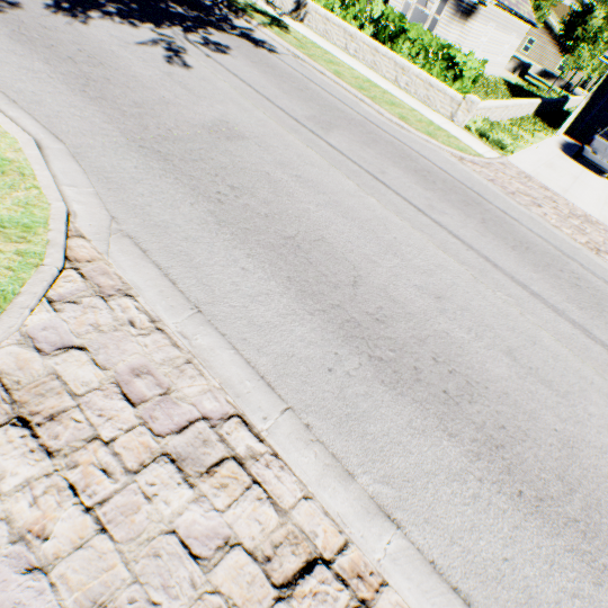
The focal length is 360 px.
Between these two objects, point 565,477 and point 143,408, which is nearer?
point 143,408

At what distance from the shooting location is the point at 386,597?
102 inches

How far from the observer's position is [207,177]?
538cm

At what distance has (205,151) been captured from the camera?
5.85m

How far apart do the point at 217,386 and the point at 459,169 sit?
9.07 meters

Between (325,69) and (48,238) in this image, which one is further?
(325,69)

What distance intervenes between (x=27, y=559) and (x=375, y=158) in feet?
27.0

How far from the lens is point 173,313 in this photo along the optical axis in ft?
11.9

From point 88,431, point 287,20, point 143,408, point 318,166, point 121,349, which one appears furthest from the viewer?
point 287,20

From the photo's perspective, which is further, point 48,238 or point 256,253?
point 256,253

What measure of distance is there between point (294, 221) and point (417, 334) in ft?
7.92

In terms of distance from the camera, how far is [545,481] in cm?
373

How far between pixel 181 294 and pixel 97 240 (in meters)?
1.09

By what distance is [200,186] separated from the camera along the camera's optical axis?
5.18 meters

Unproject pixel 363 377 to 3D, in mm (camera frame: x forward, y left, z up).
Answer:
(3845, -642, -792)

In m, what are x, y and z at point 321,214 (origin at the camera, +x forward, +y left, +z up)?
(5.75, -0.29, 1.43)

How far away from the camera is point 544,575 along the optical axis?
3064mm

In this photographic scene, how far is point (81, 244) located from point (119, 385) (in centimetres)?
173

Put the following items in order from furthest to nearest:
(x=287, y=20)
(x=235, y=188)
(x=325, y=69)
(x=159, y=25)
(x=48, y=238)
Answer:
1. (x=287, y=20)
2. (x=325, y=69)
3. (x=159, y=25)
4. (x=235, y=188)
5. (x=48, y=238)

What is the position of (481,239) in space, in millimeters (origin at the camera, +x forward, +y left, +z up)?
(7101, -3576, 1302)

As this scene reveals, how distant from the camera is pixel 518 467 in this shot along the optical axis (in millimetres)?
3733

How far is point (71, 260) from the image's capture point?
366 cm

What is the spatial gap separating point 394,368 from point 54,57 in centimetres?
740
